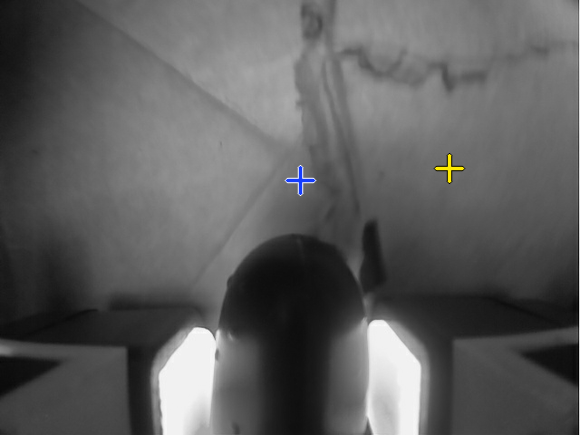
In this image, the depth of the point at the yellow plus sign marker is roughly 7.4 cm.
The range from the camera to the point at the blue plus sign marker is 8.0 cm.
